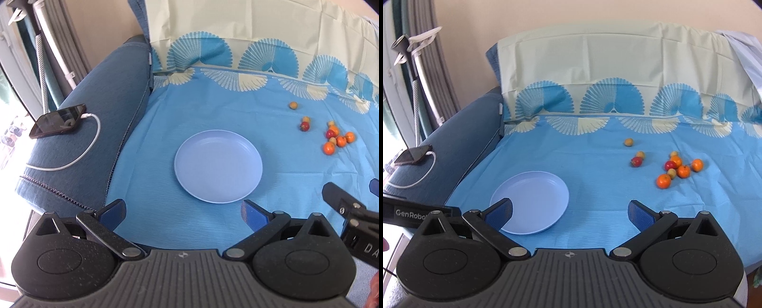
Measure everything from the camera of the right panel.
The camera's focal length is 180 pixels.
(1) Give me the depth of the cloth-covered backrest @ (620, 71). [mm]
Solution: Somewhere near 631 mm.
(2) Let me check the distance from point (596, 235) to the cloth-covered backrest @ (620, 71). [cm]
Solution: Straight line: 60.5 cm.
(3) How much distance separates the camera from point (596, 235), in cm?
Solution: Roughly 33.6 cm from the viewpoint.
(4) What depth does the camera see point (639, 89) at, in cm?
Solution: It's roughly 65.2 cm from the lens.
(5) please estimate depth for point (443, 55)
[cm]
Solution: I'd estimate 77.5 cm.
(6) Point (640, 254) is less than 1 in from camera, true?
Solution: No.
